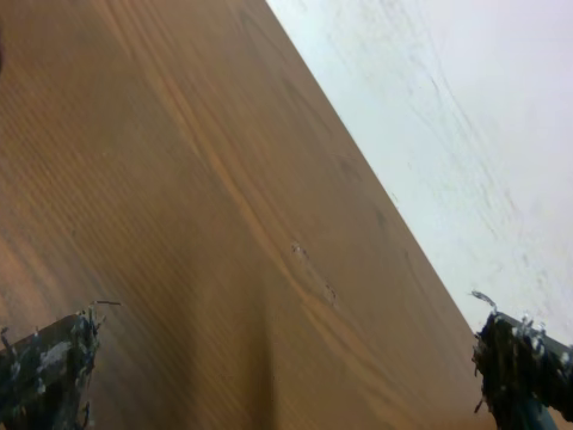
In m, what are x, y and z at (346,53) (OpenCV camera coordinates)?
(0.088, -0.238, 0.570)

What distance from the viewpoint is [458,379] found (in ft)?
1.802

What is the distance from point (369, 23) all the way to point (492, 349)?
55.0cm

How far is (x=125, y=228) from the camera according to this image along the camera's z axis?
239mm

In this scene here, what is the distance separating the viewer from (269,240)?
1.133ft

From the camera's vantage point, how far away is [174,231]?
0.268 m

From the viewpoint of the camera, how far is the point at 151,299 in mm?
232

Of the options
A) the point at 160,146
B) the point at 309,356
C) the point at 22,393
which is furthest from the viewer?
the point at 309,356

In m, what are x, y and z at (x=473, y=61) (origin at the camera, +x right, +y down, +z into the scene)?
(0.249, -0.205, 0.520)

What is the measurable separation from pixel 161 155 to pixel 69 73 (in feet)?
0.261

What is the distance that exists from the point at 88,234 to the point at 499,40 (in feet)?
1.750

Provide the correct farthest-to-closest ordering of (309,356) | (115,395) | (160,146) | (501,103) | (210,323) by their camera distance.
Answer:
1. (501,103)
2. (309,356)
3. (160,146)
4. (210,323)
5. (115,395)

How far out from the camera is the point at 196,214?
0.951 feet

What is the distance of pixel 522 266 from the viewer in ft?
1.999

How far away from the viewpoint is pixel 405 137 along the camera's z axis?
23.29 inches

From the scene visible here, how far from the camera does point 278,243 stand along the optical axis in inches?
13.96

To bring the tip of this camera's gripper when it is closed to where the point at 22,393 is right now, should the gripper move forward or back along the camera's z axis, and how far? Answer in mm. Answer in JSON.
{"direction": "back", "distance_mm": 20}

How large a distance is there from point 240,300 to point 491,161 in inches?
17.74

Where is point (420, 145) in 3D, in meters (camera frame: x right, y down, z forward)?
(0.202, -0.106, 0.588)

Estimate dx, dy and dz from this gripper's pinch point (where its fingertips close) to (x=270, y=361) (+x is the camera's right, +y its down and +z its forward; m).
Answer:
(-0.010, 0.074, 0.193)

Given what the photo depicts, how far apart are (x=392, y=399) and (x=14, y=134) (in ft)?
1.285

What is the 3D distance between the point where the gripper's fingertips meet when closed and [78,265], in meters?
0.158

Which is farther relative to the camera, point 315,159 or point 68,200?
point 315,159

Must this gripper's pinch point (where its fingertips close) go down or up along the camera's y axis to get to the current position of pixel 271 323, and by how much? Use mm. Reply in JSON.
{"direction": "down", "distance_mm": 50}

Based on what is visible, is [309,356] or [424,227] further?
[424,227]

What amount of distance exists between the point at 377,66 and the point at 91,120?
1.425ft

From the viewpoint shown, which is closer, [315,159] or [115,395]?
[115,395]
